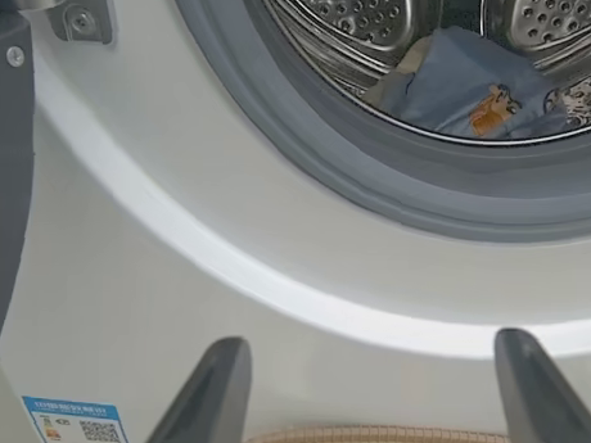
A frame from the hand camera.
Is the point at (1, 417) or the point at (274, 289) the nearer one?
the point at (274, 289)

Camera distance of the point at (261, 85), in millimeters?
303 millimetres

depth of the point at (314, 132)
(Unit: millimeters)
316 millimetres

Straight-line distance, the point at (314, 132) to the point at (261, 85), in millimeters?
34 millimetres

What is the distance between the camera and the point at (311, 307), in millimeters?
365 millimetres

